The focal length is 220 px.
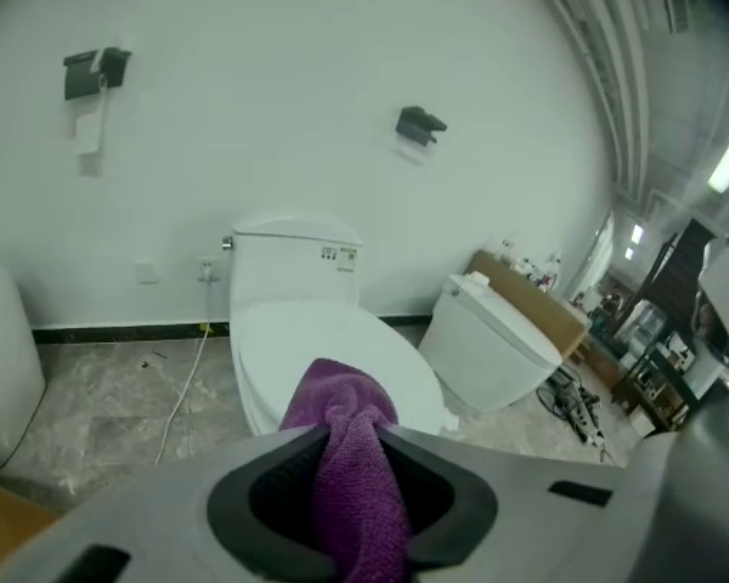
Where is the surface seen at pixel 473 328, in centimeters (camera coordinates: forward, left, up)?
(99.6, -53.2, -17.1)

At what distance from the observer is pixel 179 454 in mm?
421

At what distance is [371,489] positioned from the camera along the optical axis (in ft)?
0.211

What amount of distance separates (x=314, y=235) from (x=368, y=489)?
22.93 inches

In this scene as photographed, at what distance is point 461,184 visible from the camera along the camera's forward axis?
1065mm

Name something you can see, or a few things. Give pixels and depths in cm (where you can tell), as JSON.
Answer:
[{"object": "cloth", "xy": [354, 497], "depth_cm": 6.2}, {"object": "lid", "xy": [318, 341]}]

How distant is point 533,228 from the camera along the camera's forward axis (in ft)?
5.351

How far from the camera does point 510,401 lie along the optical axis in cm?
92.0

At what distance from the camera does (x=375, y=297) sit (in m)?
1.234

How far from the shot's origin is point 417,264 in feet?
4.076

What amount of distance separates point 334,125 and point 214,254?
64.2 centimetres

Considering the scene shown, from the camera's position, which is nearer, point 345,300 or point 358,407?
point 358,407

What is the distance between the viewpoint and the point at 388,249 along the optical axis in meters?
1.093

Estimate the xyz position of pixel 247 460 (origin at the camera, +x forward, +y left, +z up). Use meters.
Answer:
(0.057, 0.042, -0.061)

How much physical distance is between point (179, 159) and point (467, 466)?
2.955 feet

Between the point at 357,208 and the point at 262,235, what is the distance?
19.61 inches

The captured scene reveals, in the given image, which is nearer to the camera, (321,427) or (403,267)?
(321,427)

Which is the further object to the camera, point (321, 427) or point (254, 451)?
point (321, 427)
